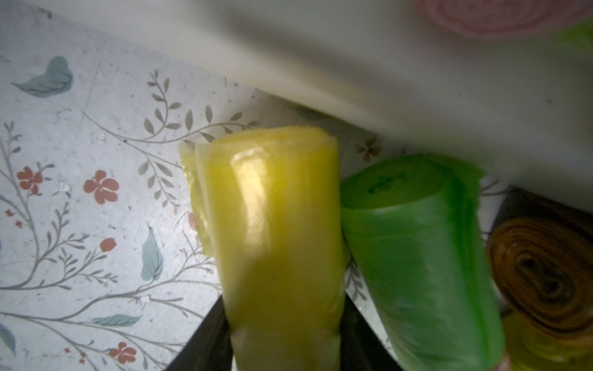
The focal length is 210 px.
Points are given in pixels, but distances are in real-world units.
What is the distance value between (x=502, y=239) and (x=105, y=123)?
0.20 meters

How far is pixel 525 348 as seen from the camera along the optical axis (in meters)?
0.10

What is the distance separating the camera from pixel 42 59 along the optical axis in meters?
0.09

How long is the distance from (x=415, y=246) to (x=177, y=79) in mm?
112

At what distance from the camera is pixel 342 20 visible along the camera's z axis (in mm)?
85

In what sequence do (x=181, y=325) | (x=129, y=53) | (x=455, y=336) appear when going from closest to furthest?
(x=455, y=336) < (x=129, y=53) < (x=181, y=325)

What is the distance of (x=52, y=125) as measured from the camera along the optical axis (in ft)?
0.32

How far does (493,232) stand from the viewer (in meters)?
0.10

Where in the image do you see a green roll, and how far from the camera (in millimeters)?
(417,256), 63 millimeters

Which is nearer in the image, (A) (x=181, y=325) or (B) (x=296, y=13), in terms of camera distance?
(B) (x=296, y=13)

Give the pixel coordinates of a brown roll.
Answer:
(543, 272)

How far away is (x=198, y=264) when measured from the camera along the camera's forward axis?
0.11m

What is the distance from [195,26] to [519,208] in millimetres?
170

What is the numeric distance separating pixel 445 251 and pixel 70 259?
0.17 meters

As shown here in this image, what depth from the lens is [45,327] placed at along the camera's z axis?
12.2 cm

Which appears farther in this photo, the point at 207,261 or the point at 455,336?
the point at 207,261

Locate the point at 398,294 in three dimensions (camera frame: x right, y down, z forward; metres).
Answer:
(0.037, 0.035, 0.069)

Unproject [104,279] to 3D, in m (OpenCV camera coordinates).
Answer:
(-0.101, 0.051, 0.115)

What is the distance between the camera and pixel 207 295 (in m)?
0.12
